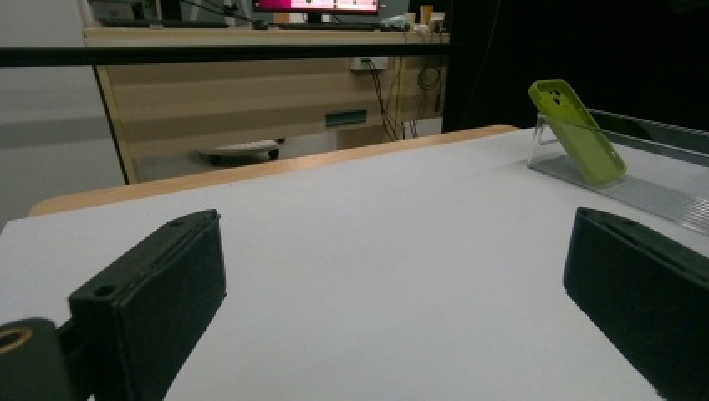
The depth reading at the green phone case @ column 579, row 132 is 419 millimeters.
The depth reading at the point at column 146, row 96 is 1218 millimeters.
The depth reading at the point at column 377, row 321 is 233 millimeters.
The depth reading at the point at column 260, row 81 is 1385 millimeters.
